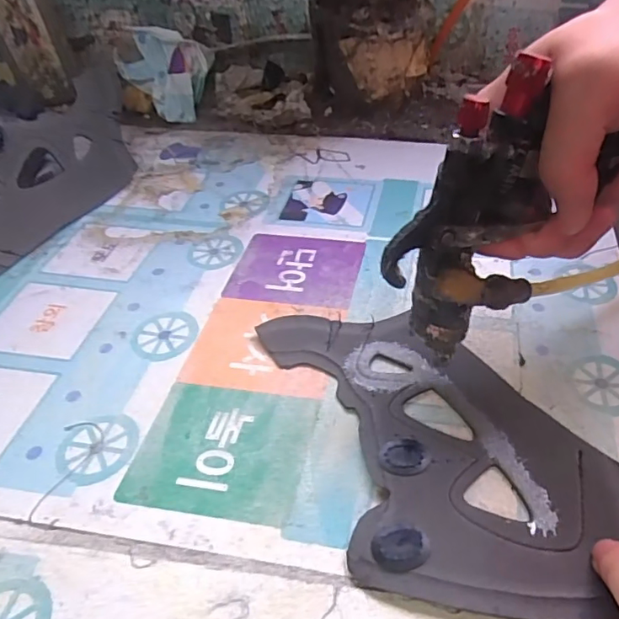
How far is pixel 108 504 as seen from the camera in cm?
25.9

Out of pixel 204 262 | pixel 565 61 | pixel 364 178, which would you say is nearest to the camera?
pixel 565 61

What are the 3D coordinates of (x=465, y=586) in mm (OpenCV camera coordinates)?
(63, 112, 203)

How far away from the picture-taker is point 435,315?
0.810 ft

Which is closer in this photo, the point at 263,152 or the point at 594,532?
the point at 594,532

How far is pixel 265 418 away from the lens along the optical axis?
0.927ft

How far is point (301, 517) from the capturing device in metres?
0.240

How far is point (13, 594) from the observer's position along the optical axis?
0.233 metres

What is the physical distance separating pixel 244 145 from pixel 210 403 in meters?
0.299

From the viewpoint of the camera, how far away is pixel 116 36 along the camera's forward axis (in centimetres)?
67.3

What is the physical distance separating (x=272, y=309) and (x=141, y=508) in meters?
0.139

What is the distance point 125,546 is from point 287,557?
73 millimetres

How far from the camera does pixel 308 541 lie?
0.232m

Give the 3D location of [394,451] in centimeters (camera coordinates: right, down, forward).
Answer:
(4.2, 6.8, 24.6)

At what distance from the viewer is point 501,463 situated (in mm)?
243

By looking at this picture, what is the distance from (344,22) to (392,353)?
1.058ft

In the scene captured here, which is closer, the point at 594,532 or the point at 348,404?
the point at 594,532

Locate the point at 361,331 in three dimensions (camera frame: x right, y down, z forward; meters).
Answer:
(0.033, 0.013, 0.313)

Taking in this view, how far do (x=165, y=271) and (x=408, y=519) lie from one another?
0.244 metres

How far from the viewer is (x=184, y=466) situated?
0.268 m

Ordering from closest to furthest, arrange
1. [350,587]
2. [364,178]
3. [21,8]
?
[350,587] < [364,178] < [21,8]

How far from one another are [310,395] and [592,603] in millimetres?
162

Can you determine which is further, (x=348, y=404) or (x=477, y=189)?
(x=348, y=404)
